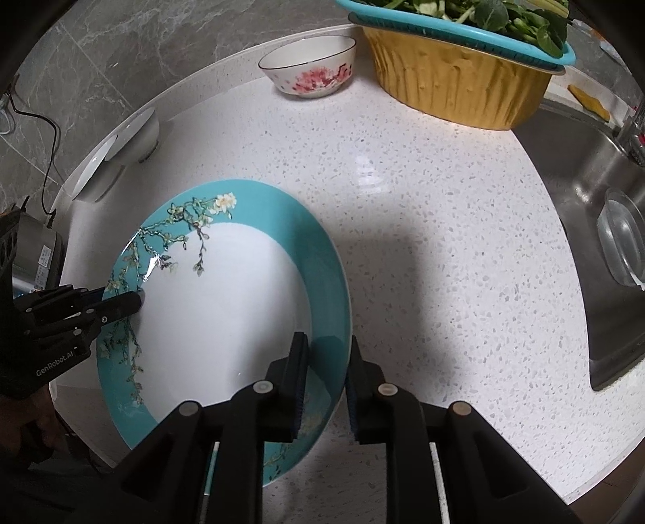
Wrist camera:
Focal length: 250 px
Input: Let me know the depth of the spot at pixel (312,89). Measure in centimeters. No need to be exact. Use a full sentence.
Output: Along the camera's viewing axis, the spot at pixel (312,89) is 18 centimeters out.
